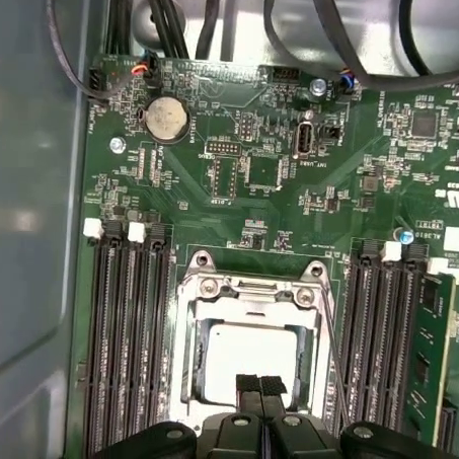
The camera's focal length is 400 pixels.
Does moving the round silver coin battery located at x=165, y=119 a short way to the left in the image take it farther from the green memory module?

yes

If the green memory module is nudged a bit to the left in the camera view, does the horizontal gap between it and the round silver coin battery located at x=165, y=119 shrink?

yes

